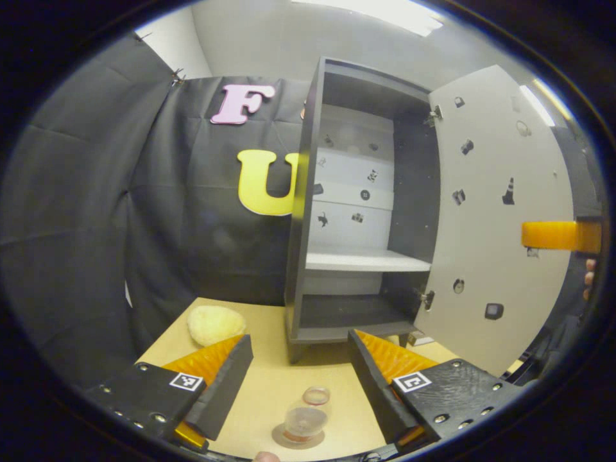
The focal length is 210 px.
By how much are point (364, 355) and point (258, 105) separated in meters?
1.11

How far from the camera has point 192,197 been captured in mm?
742

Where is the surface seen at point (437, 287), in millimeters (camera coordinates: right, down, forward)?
(334, 163, 433)

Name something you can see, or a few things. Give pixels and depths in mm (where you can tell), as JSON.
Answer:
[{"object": "bottle", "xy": [306, 418]}, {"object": "yellow sponge ball", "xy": [215, 323], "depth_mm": 459}, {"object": "coaster", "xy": [282, 438]}, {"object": "table", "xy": [268, 391]}, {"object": "cabinet door", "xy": [493, 231]}]

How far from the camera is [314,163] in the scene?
0.38 metres

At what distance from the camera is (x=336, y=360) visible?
0.49 metres

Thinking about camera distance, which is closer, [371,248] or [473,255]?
[473,255]

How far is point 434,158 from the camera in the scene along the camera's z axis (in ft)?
1.62

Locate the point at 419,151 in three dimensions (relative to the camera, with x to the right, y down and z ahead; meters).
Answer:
(0.376, -0.305, 0.568)

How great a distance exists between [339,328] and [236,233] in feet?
1.81

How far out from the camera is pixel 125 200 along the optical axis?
0.62 m

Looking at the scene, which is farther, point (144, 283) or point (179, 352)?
point (144, 283)

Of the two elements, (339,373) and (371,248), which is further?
(371,248)

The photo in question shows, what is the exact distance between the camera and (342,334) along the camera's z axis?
0.45 meters

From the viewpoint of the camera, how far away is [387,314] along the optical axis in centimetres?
54.9

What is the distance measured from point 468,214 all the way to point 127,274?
49.02 inches

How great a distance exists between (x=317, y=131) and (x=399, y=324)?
23.37 inches

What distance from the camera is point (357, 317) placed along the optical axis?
1.765 feet
